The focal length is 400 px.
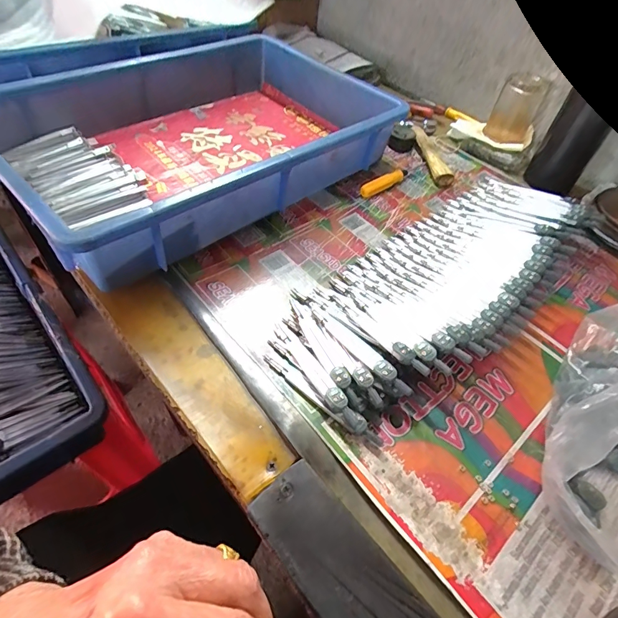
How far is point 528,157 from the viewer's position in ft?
1.824

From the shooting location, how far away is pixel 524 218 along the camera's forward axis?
44.4 cm

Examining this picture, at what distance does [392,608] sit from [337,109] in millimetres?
574

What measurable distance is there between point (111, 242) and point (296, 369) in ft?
0.565

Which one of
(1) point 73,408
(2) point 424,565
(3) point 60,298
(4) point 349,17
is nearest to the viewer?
(2) point 424,565

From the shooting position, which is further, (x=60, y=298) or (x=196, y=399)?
(x=60, y=298)

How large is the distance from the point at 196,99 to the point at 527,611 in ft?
2.168

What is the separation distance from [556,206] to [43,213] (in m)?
0.512

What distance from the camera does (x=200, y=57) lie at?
55.7 cm

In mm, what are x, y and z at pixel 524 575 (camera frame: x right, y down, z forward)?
(136, 168, 249)

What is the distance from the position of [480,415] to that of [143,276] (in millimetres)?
317

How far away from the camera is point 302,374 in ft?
1.053

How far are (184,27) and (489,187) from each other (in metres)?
0.499

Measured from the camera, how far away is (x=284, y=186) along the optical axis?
0.410m

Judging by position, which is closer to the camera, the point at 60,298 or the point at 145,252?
the point at 145,252

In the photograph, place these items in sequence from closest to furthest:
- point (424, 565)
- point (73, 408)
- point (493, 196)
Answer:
1. point (424, 565)
2. point (73, 408)
3. point (493, 196)

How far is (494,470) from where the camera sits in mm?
290

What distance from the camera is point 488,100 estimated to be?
1.989ft

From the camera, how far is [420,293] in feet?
1.192

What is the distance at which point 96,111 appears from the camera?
18.85 inches

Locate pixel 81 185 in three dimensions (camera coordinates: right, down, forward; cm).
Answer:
(-23.2, -12.6, 40.2)

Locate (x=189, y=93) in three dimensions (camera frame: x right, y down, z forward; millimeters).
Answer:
(-171, -309, 567)

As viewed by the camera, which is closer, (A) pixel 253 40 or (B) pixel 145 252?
(B) pixel 145 252
